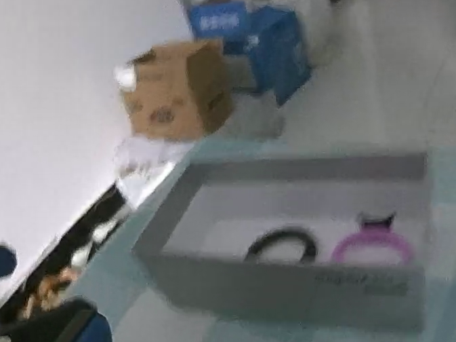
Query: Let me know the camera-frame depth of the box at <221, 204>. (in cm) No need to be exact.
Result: Looks like 34 cm.
